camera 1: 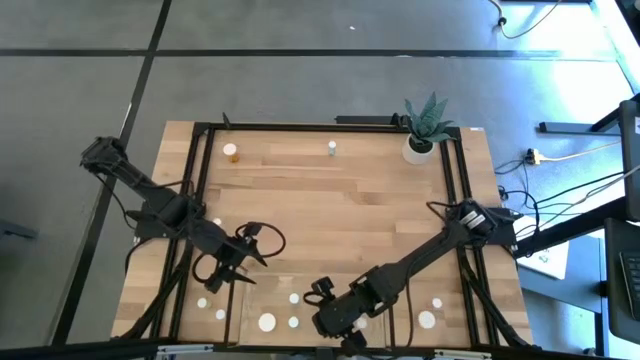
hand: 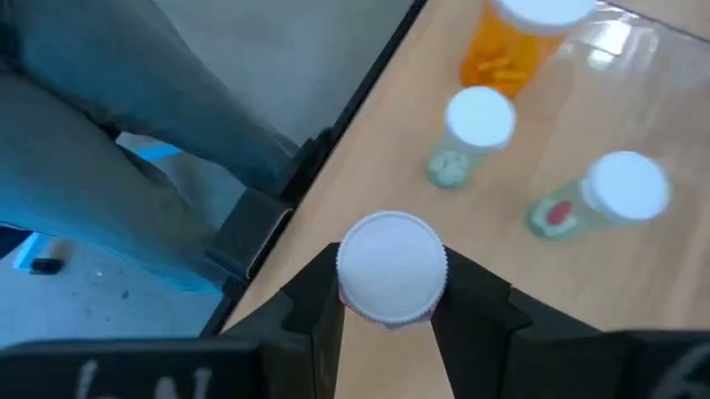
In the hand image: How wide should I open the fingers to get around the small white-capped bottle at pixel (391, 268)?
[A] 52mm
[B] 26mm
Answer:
B
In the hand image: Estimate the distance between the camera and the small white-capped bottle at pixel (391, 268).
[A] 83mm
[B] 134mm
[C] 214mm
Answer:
A
